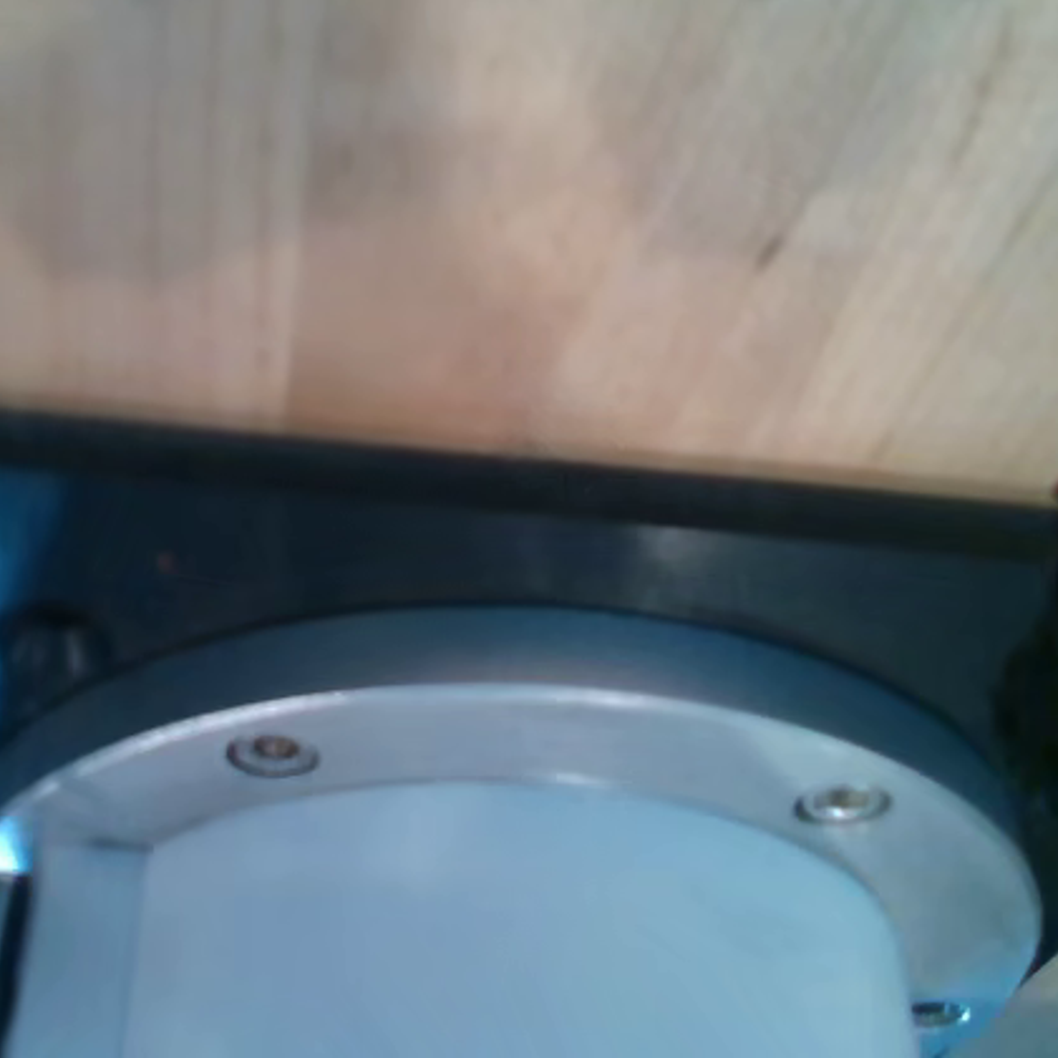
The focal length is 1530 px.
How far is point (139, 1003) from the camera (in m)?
0.139
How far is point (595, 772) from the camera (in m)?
0.142
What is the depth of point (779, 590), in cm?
14.0
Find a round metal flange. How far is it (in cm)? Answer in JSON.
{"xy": [759, 736], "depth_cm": 13.7}
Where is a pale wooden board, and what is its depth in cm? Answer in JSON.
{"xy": [620, 152], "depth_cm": 11.0}
